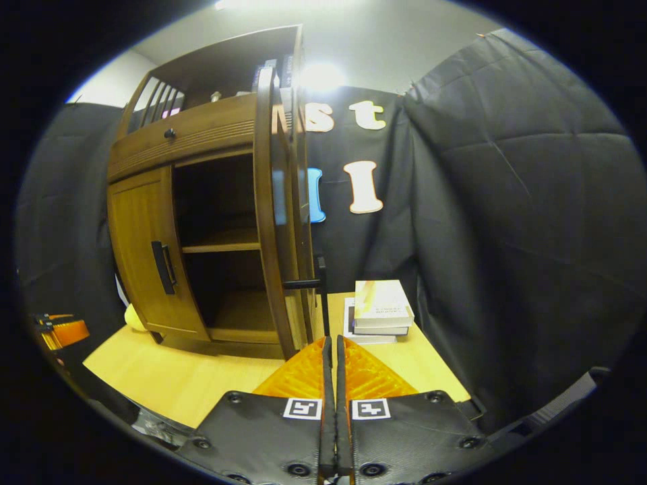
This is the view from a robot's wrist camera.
The z-distance from the camera to the spot at pixel x=376, y=304 is 16cm.
Seen from the camera, the spot at pixel x=351, y=136 lies at a depth of 29cm.
From the viewpoint of this photo, the spot at pixel x=373, y=213 is 31cm away.
Relative to the camera, the spot at pixel x=343, y=179 sits at a depth of 30cm.
